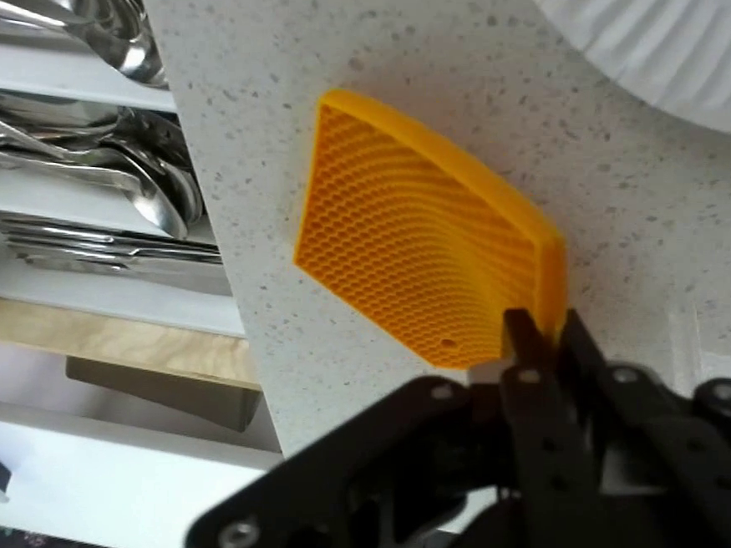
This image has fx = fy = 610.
(1) What's the z-distance of the orange hexagonal mat at (406,242) from the camera?
Solution: Approximately 22.2 cm.
(2) What's the z-distance of the spot at (386,283) from the camera?
Solution: Approximately 24.4 cm.
(3) What's the z-distance of the spot at (58,48) from the camera?
Solution: Approximately 42.0 cm.
(4) What's the z-distance of the spot at (84,181) from the camera?
Solution: Approximately 49.5 cm.
(5) What's the z-distance of the spot at (47,139) from the camera?
Solution: Approximately 47.4 cm.
